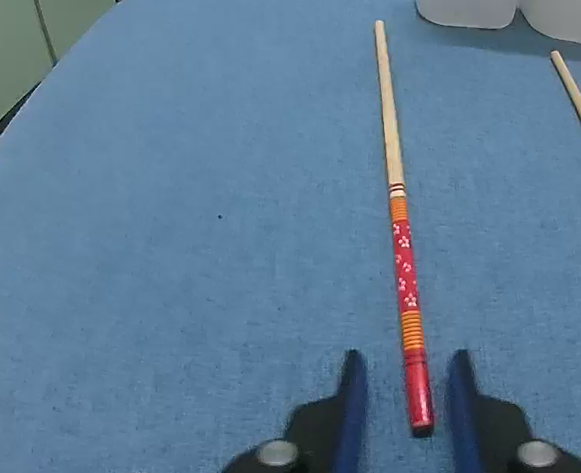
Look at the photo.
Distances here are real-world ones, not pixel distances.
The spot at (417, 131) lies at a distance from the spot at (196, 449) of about 15.1 cm.
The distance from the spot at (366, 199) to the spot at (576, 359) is 9.1 cm.
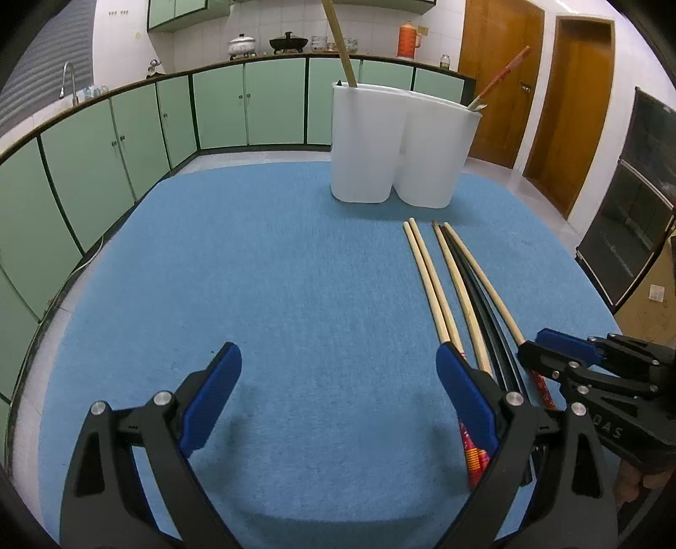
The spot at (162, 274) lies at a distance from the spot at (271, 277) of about 10.0 cm.
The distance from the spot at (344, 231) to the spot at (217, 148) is 211.8 cm.
